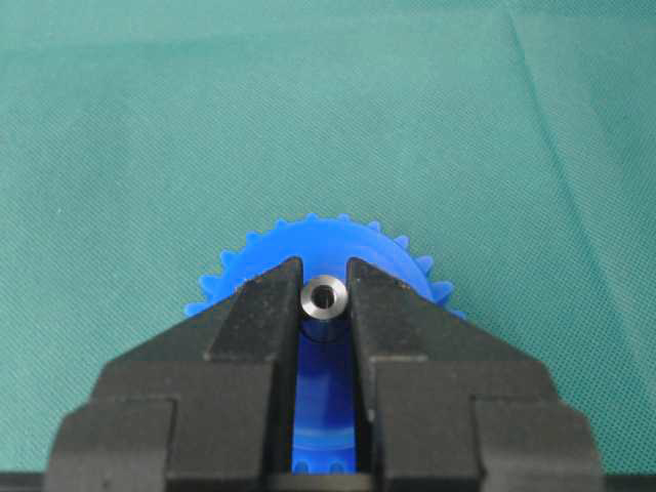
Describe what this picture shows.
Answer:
Seen from a gripper's camera, two dark fingers are on either side of a small metal cylinder above a blue gear lying on green fabric.
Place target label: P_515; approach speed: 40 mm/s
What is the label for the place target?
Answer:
P_515
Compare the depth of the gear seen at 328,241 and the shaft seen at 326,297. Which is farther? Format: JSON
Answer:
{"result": "gear"}
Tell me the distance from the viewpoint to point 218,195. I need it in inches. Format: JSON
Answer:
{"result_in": 9.4}
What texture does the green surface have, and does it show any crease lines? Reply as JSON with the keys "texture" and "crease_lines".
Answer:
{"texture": "woven fabric", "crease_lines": true}
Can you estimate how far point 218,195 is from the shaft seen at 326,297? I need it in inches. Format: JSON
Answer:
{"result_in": 4.2}
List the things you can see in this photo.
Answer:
A blue toothed gear, a small silver metal cylinder with a hole in its end, two dark gripper fingers and a green cloth.
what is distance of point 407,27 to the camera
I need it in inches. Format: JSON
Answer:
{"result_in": 10.9}
